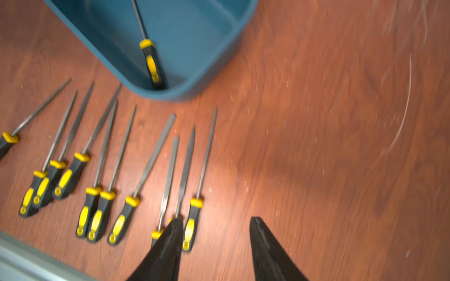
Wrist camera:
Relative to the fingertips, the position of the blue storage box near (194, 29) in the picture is higher.
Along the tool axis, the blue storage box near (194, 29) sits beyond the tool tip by 0.188 m.
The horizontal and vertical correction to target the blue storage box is 0.036 m to the left and 0.116 m up.
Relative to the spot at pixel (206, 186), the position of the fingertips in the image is lower.
